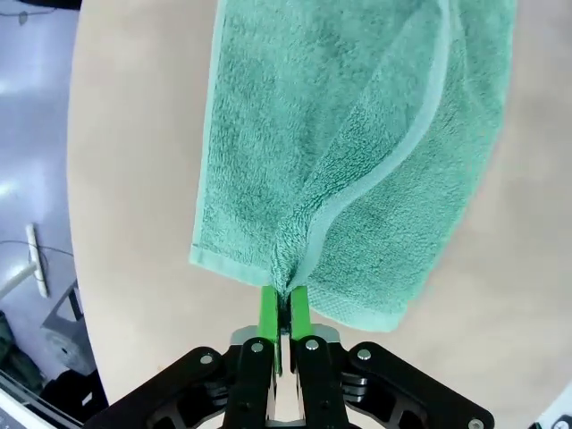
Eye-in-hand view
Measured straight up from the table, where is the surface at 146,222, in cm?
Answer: approximately 0.0 centimeters
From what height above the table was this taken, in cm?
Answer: approximately 20.4 centimeters
